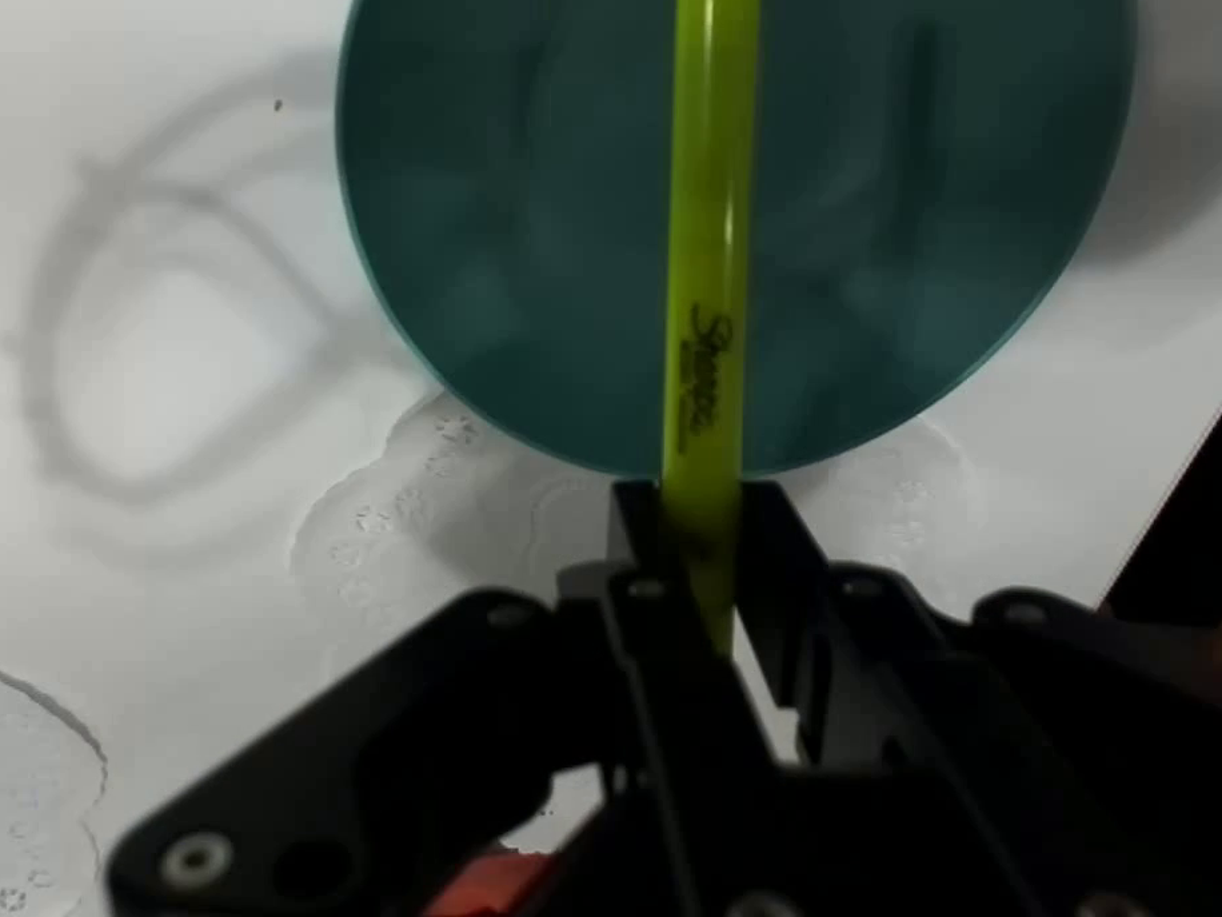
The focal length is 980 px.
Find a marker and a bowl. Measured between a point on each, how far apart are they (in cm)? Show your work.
Marker: at (713, 236), depth ≈ 14.7 cm
Bowl: at (522, 223), depth ≈ 28.6 cm
Offset across the image ≈ 4.3 cm
Depth offset = 28.6 − 14.7 = 13.9 cm
Distance = √(offset across the image² + depth offset²) = √(4.3² + 13.9²) = 14.5 cm
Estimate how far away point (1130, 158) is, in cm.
30.0
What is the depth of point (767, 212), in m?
0.298
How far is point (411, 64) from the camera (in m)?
0.235
